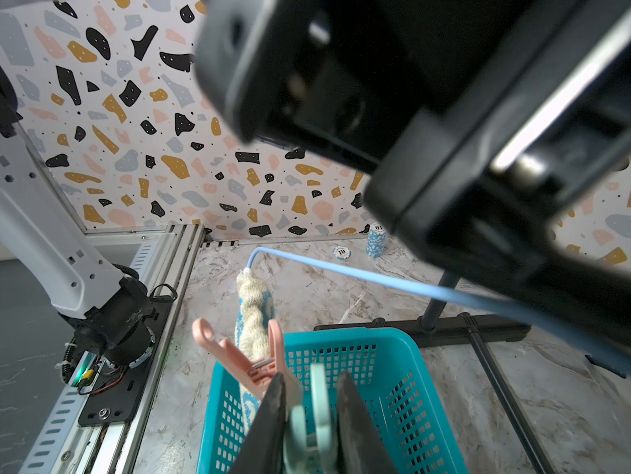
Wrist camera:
Where along the depth axis is the surface at (154, 151), counting from the camera? Roughly is fine. Don't use digits.
Answer: Fifty-six centimetres.
Tell which is farther away: the surface at (145, 118) or the surface at (524, 401).
Answer: The surface at (145, 118).
Report the point-to-point distance between the surface at (145, 118) and the surface at (154, 151). Roughly is fine. Don't use digits.
Answer: Six centimetres.
How far away from the viewer does the surface at (320, 247) sit? Roughly is fine. Don't use digits.
Answer: Sixty-four centimetres.
